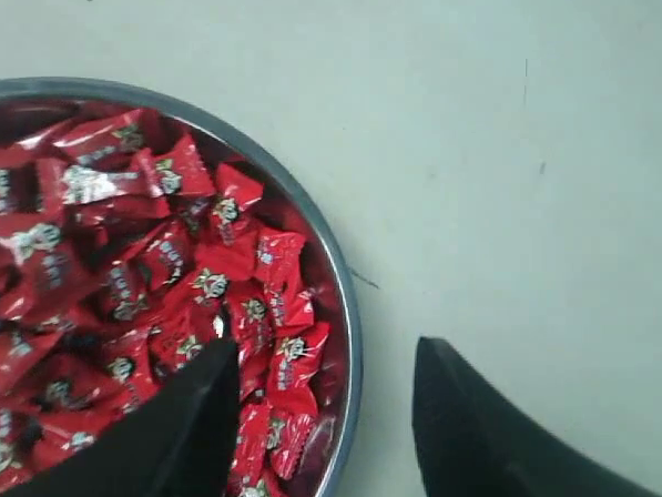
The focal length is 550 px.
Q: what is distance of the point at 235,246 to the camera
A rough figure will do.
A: The camera is separated from the point at 235,246 by 25 cm.
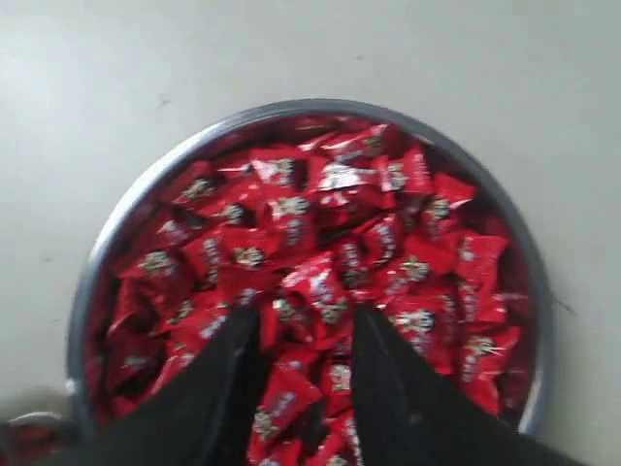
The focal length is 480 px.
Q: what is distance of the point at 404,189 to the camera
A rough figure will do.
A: The camera is separated from the point at 404,189 by 25 cm.
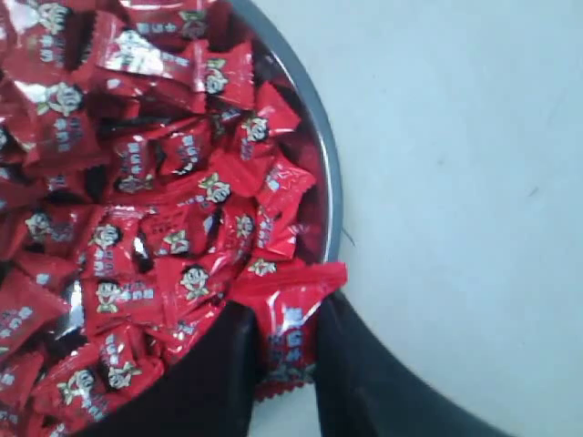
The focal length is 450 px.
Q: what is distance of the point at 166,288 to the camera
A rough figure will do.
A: The camera is separated from the point at 166,288 by 21 cm.
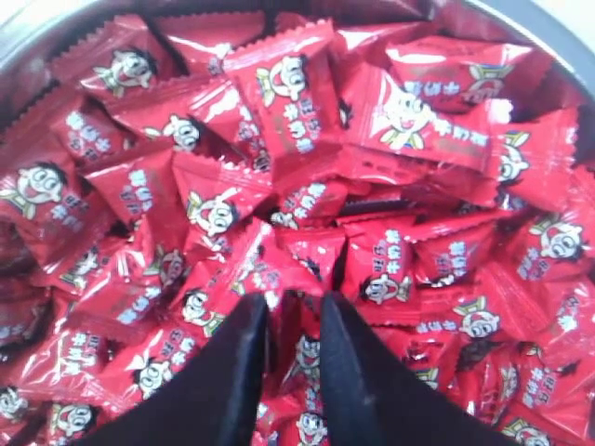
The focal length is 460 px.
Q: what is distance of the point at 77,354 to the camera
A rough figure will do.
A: The camera is separated from the point at 77,354 by 15 cm.
